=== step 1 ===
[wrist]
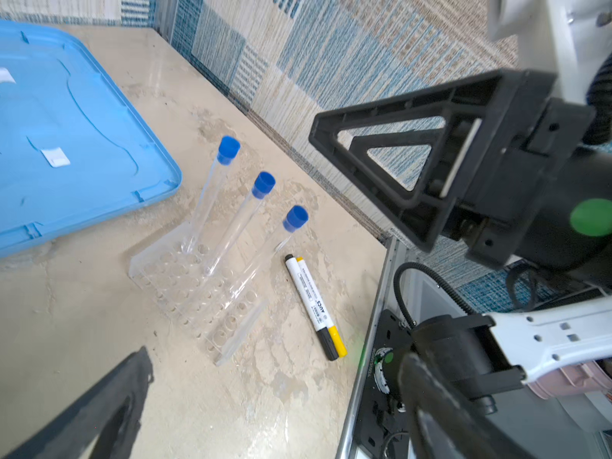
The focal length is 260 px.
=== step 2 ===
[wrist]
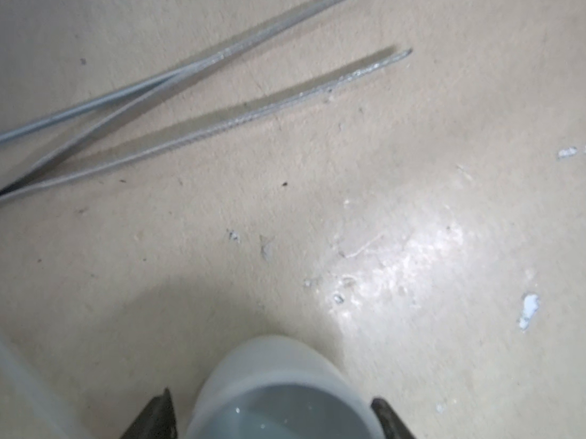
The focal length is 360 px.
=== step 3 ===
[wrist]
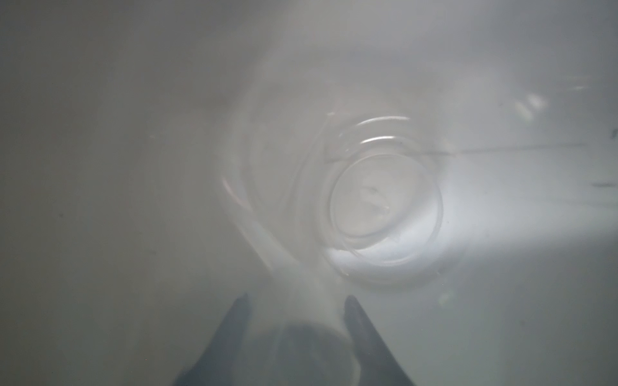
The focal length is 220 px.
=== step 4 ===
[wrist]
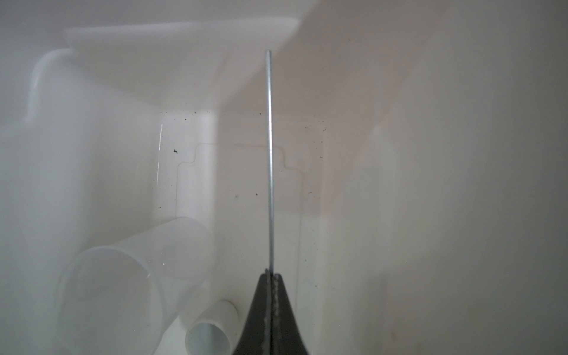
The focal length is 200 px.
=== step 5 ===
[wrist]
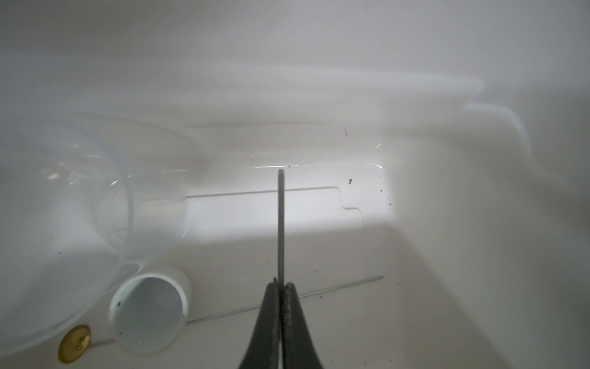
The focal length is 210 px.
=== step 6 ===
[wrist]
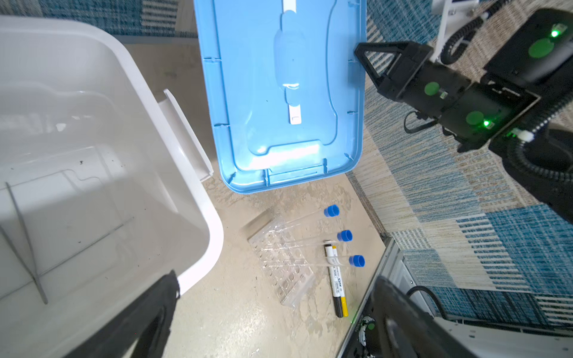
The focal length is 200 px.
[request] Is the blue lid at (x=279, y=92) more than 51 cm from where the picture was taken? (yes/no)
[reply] No.
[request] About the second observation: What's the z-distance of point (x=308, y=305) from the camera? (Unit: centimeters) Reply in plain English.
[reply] The depth is 11.0 cm.
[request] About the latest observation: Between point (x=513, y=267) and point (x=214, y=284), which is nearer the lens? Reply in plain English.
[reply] The closer one is point (x=214, y=284).
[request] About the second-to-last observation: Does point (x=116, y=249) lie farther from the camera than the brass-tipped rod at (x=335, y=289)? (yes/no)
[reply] No.
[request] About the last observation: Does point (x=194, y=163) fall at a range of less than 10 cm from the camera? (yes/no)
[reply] No.
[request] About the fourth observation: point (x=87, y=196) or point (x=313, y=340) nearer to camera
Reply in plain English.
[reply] Looks like point (x=313, y=340).
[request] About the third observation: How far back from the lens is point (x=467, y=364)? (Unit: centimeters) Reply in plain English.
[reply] That's 12.1 cm.
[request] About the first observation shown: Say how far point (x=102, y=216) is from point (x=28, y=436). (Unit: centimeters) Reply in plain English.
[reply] About 18.2 cm.
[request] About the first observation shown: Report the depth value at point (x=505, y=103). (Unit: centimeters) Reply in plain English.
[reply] Roughly 9.5 cm from the viewpoint.
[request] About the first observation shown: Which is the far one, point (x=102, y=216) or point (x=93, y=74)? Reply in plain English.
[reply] That would be point (x=93, y=74).
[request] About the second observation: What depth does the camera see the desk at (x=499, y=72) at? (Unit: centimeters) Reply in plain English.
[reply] The camera is 11.2 cm from the desk at (x=499, y=72).
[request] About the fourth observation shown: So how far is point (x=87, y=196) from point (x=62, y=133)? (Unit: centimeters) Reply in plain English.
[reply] It comes to 5.6 cm.
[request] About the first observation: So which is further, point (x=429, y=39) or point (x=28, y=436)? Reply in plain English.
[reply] The farther one is point (x=429, y=39).
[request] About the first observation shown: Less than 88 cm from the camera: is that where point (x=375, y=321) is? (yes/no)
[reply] Yes.
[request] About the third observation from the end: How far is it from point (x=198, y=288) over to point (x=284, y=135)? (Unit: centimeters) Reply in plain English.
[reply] Just about 17.3 cm.
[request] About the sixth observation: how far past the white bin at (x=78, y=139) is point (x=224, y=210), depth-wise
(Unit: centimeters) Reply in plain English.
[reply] Point (x=224, y=210) sits 10.3 cm further back.
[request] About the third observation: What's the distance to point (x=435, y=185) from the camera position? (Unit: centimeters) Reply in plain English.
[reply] Roughly 10.5 cm.
